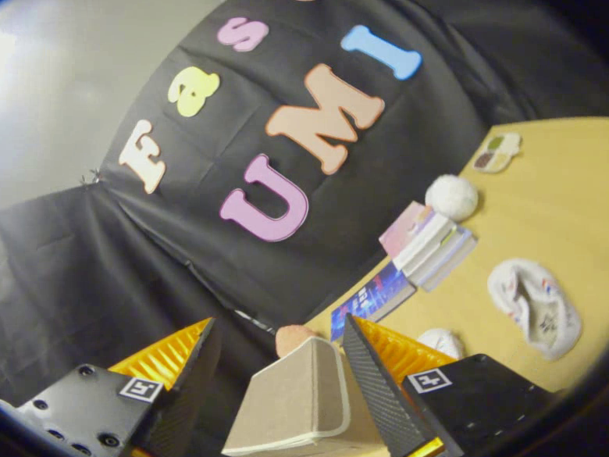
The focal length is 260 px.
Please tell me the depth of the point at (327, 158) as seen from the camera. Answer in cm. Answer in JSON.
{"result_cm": 86.1}

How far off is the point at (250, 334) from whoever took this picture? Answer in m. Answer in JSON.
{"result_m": 0.995}

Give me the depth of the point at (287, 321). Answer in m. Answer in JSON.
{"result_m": 1.078}

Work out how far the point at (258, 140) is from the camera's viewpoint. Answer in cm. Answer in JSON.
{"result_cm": 88.4}

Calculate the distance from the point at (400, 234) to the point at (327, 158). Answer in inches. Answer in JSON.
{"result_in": 15.9}

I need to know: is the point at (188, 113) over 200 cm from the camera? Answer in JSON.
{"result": false}

